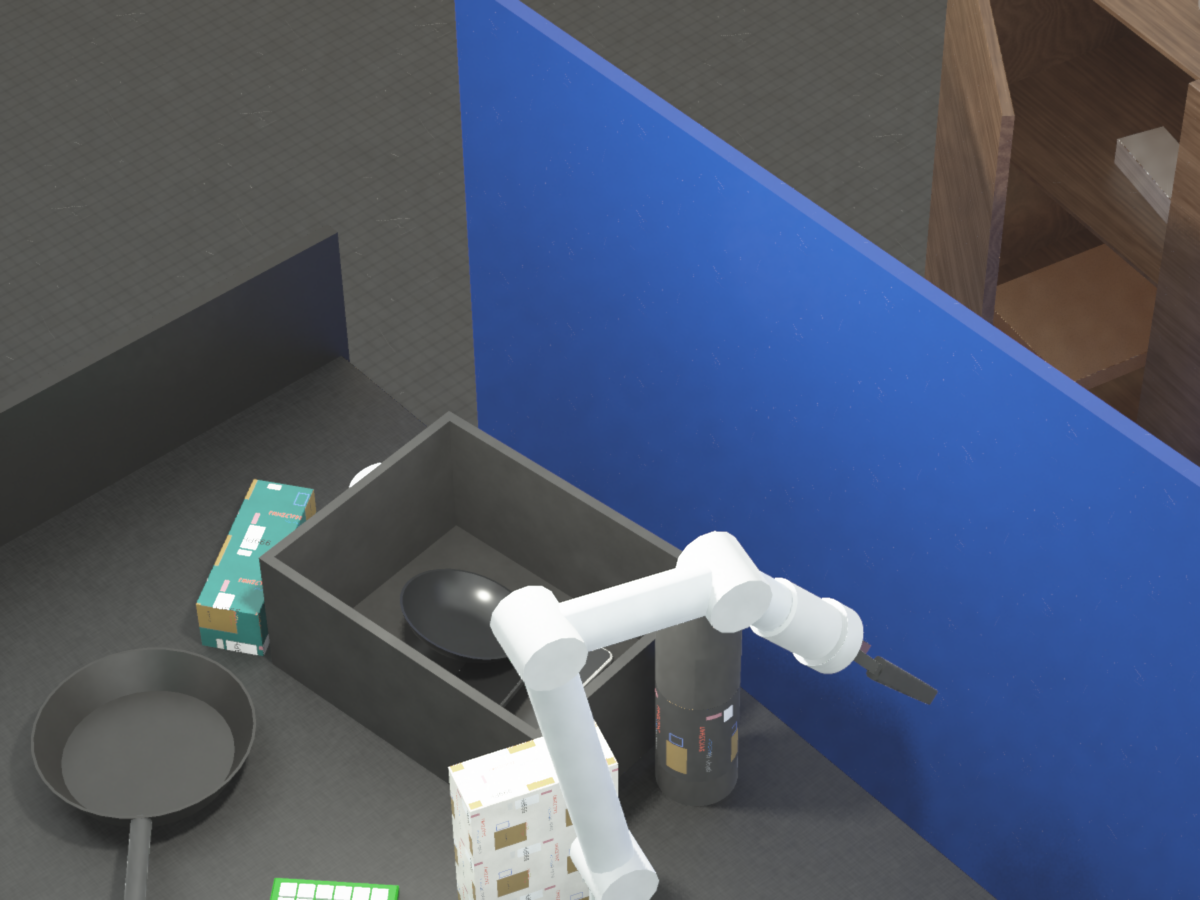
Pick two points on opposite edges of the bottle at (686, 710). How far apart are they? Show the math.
Physical size ≈ 8.7 cm
Edge pixels: (655, 710), (739, 711)
Size in pixels = sqrt((739 - 655)^2 + (711 - 710)^2) = 84 px
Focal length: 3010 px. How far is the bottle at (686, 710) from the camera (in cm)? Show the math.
Depth = focal length * physical size / size in pixels = 3010 * 8.7 / 84 = 311.7 cm
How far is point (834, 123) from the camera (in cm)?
526.6
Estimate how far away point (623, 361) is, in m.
3.623
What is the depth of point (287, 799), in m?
3.202
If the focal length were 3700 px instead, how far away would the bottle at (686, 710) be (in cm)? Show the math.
Depth = focal length * physical size / size in pixels = 3700 * 8.7 / 84 = 383.2 cm
